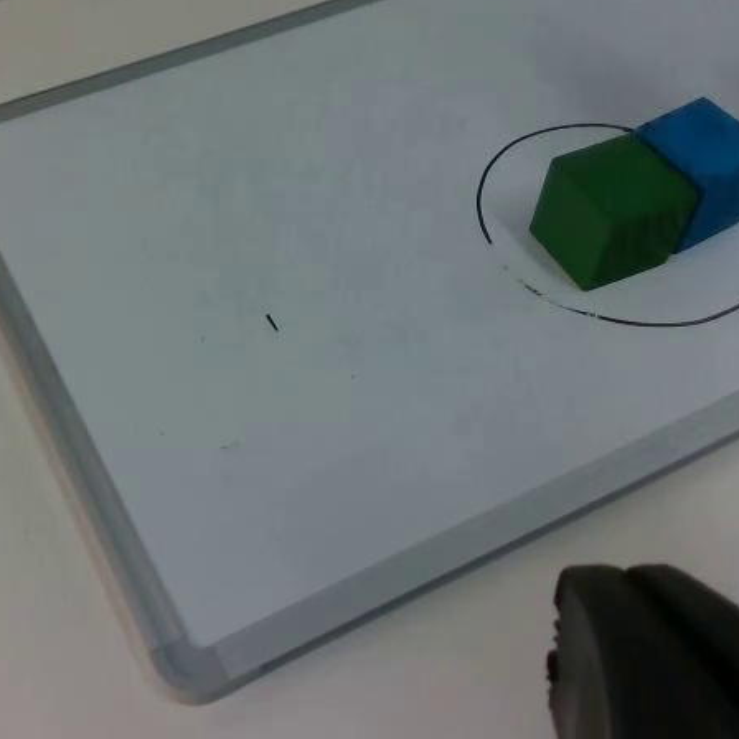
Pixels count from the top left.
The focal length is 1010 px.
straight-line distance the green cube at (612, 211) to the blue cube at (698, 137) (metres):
0.071
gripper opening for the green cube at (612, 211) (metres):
0.075
